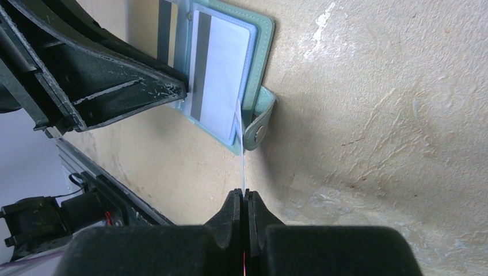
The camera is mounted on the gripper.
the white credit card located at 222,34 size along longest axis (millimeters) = 89
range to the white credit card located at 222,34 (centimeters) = 17.1
